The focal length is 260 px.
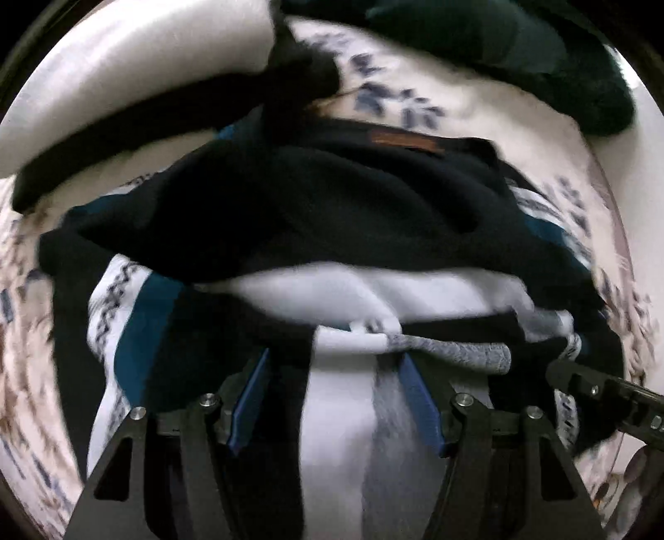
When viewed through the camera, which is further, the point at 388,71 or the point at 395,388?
the point at 388,71

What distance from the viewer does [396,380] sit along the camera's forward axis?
9.7 cm

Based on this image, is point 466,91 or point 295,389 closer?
point 295,389

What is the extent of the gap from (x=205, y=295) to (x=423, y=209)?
4.48 inches

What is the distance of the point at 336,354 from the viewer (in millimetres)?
98

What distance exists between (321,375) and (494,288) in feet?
0.306

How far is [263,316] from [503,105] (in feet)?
1.059

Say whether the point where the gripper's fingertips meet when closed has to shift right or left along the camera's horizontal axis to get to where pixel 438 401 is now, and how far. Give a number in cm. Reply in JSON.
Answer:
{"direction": "right", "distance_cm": 3.4}

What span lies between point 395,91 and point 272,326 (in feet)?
0.705

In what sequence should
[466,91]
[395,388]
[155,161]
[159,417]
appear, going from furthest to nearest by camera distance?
[466,91] > [155,161] > [395,388] > [159,417]

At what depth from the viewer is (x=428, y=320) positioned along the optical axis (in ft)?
0.344

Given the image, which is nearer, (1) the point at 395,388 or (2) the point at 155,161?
(1) the point at 395,388

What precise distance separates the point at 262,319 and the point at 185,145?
0.452 ft

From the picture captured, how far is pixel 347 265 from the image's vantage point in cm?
10.9

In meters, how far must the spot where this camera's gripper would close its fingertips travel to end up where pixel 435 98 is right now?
0.240

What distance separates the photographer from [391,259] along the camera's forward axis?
0.369 feet

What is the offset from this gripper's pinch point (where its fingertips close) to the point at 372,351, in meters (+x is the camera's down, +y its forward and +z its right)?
(-0.008, -0.034, 0.015)

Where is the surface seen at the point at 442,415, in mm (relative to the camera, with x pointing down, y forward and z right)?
(41, 65, 33)

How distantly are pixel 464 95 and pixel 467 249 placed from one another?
0.208m

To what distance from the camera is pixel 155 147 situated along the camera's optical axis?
0.132 m

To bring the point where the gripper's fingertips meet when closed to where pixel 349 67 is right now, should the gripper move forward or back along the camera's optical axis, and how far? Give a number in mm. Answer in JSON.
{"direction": "forward", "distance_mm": 38}

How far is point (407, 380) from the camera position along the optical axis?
0.092 meters

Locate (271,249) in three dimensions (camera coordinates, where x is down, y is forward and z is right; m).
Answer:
(-0.015, 0.111, -0.029)

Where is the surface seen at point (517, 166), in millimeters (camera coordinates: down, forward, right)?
(-121, 193, 190)

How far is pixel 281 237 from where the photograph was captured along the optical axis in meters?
0.112

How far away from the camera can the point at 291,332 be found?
0.103 metres

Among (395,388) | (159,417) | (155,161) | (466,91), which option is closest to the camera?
(159,417)
